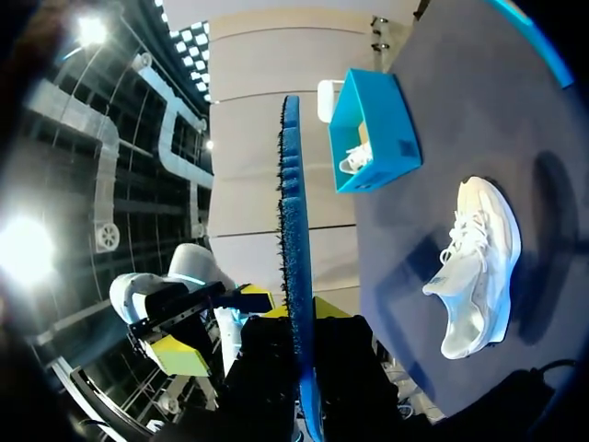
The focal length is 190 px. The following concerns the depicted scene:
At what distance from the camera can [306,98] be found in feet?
5.54

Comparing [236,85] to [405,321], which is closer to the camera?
[405,321]

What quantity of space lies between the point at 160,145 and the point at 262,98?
436.3 centimetres

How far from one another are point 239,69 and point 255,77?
0.684ft

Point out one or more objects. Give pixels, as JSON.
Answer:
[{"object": "insole", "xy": [293, 258]}]

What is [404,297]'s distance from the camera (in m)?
0.53

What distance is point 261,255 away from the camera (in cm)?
180.6

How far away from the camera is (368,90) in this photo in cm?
39.4

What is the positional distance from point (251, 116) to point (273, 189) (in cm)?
80.6

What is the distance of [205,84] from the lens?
4004mm

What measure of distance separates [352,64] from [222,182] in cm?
190.3

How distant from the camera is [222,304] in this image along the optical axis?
0.637 feet

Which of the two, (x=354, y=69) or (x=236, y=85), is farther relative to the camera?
(x=236, y=85)

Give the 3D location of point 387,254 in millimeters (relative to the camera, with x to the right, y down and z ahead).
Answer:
(285, 100, 643)

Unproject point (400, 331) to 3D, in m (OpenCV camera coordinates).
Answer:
(0.314, 0.352, 0.530)

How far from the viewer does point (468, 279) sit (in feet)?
0.55

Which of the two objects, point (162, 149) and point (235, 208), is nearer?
point (235, 208)

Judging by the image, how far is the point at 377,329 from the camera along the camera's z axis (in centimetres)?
73.7
